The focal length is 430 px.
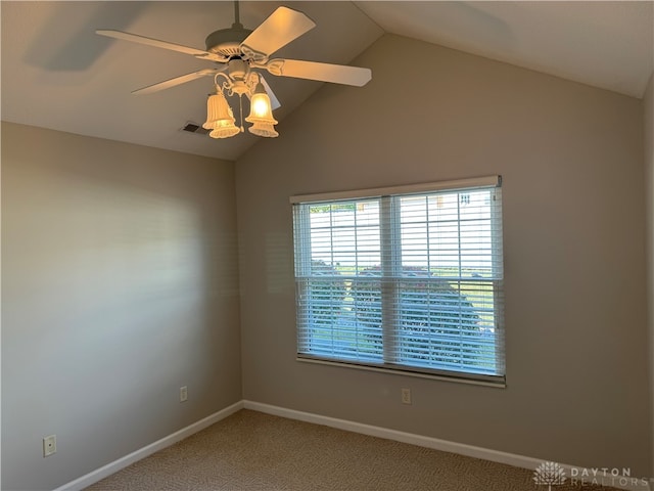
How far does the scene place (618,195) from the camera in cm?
258

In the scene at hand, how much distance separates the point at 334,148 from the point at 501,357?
202 centimetres

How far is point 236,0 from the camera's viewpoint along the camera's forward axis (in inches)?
75.0

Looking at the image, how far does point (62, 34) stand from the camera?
7.04 ft

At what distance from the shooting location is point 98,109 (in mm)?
2756

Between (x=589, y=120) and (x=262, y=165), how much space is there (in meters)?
2.55

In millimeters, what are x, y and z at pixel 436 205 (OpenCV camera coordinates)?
(799, -294, 3148)

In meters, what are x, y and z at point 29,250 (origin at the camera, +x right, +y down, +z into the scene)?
(-1.79, 0.03, 2.60)

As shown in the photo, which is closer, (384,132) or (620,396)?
(620,396)

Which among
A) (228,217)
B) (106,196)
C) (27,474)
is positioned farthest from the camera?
(228,217)

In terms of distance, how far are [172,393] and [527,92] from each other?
3.43 metres

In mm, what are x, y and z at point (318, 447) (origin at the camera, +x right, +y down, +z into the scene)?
(-66, 1534, 3289)

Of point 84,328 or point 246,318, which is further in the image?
point 246,318

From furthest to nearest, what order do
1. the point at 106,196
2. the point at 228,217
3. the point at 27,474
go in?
the point at 228,217
the point at 106,196
the point at 27,474

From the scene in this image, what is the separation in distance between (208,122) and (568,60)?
6.34 ft

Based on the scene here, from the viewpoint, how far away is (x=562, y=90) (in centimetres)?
271

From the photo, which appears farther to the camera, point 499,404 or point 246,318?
point 246,318

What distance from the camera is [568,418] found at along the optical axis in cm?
276

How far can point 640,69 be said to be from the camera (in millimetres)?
2078

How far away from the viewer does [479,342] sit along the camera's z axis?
303cm

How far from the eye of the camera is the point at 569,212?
8.91 ft

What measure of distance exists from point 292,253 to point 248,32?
230cm

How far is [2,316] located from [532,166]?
334 cm
